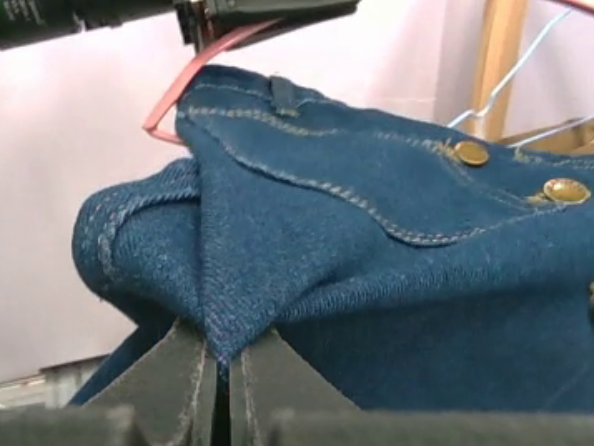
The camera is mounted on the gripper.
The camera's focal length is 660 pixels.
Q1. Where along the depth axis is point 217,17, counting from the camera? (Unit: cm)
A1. ~33.5 centimeters.

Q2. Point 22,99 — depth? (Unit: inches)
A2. ~27.3 inches.

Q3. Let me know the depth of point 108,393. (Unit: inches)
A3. ~3.3 inches.

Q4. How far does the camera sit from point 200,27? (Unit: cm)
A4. ~34.7 centimeters.

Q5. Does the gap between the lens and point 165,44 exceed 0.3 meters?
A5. Yep.

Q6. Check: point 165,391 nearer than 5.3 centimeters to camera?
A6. Nope.

